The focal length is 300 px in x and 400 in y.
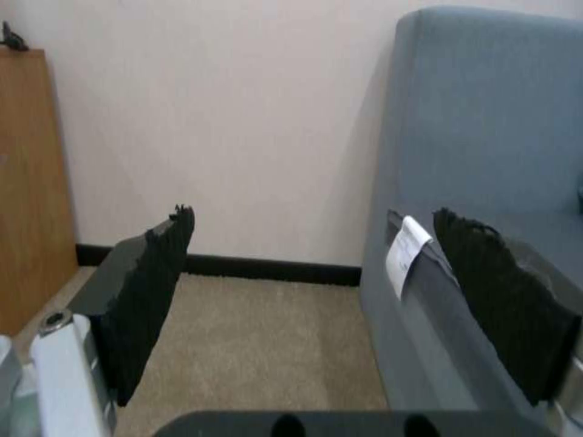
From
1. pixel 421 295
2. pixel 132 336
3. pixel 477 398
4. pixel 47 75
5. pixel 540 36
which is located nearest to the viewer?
pixel 132 336

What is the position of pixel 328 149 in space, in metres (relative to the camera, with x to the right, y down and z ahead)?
(0.102, -0.138, 0.805)

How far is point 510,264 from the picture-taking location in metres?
0.087

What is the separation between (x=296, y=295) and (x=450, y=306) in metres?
0.532

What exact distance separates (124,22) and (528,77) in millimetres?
902

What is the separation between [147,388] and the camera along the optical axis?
58.6 cm

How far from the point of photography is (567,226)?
1.841 feet

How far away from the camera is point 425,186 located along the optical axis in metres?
0.645

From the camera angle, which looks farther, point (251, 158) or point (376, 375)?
point (251, 158)

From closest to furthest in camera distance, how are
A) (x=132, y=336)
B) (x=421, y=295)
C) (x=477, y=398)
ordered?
(x=132, y=336)
(x=477, y=398)
(x=421, y=295)

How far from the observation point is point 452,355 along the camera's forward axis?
35.7 cm

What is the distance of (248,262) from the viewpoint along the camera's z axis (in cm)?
88.3

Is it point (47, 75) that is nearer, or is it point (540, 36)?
point (540, 36)

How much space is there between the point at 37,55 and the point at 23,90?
0.258 feet

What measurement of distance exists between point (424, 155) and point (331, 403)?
43.8 centimetres

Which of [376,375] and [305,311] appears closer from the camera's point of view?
[376,375]

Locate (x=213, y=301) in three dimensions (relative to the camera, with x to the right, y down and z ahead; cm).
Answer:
(-21.1, 17.0, 80.3)

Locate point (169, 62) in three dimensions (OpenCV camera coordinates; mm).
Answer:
(-303, -288, 735)

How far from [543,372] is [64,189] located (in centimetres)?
96.6

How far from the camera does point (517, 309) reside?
8.5cm

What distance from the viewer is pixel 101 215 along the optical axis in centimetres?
83.0

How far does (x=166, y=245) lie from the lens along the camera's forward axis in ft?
0.324

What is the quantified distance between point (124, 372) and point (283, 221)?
0.783m
